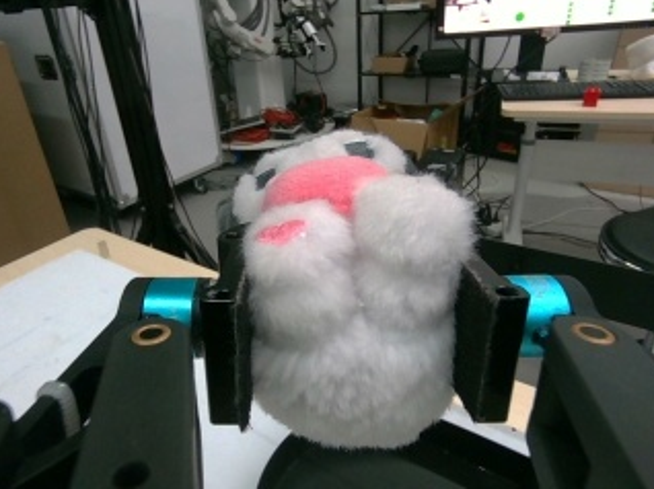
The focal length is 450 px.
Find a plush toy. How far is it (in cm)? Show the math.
Location: (360, 237)
Endpoints: (250, 301), (456, 279)
Span in the image = √((456 − 250)² + (301 − 279)²) = 207 px
True span ≈ 3.8 cm
Depth = focal length × true span ÷ span in the image = 450 × 3.8 ÷ 207 = 8.3 cm
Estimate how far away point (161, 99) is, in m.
2.222
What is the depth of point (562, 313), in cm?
7.8
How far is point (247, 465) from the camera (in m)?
0.326
